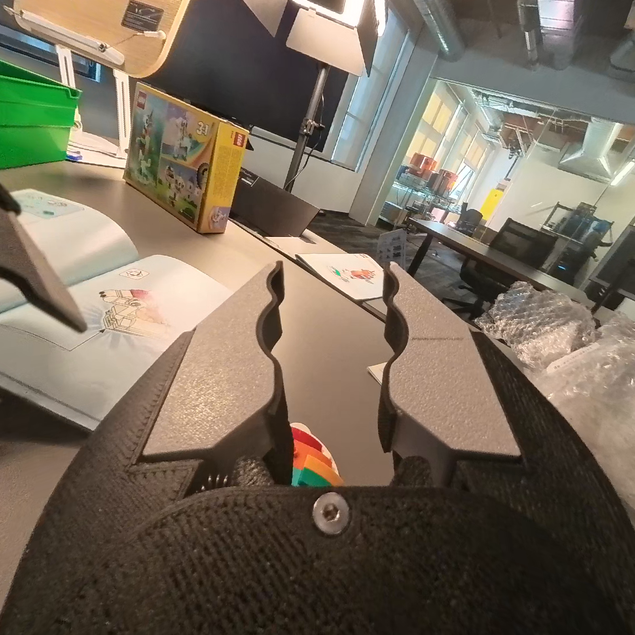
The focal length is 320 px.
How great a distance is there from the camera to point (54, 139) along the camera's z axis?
450 millimetres

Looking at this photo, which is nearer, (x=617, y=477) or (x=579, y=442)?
(x=579, y=442)

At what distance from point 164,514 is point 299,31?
0.859 m

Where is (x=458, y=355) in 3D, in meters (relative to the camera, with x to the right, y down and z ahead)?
(0.038, 0.010, 0.084)

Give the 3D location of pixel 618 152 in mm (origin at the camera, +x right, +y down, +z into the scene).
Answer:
(4391, -2417, 4186)

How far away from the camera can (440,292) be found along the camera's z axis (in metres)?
3.496

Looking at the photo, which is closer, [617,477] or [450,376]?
[450,376]

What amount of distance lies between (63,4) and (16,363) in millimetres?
670

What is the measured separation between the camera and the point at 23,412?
0.164m

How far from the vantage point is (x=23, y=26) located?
0.517 meters

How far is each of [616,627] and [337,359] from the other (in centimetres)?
24.9

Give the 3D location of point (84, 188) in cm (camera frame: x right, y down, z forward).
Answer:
(-30.1, -17.1, 42.1)

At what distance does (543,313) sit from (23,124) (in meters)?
0.688

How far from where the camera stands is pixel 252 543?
0.051 metres

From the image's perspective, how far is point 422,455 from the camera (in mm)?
69

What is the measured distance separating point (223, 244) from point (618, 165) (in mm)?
6322

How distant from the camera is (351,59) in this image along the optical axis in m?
0.626

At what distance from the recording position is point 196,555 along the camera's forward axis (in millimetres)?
50

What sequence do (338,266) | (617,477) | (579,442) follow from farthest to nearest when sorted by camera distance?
(338,266)
(617,477)
(579,442)

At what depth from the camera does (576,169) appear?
4.584 m

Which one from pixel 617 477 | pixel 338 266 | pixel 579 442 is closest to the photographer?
pixel 579 442

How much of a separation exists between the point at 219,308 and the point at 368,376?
0.201 metres
